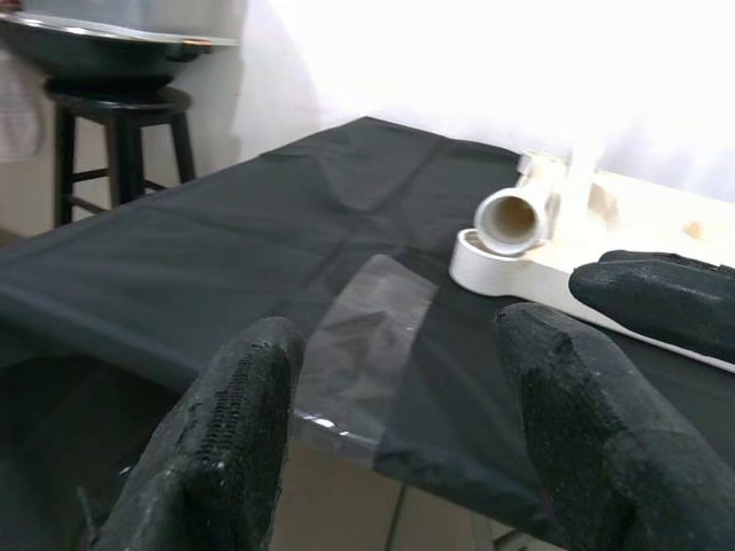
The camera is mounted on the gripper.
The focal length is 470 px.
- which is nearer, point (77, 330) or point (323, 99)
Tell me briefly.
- Should be point (77, 330).
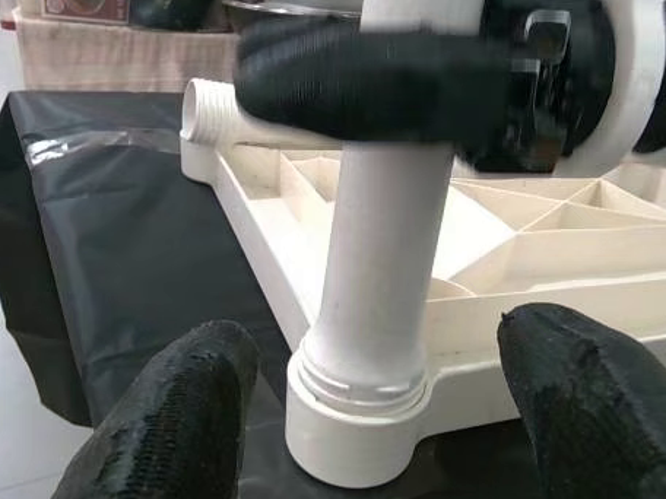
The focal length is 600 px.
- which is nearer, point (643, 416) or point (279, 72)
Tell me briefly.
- Should be point (643, 416).
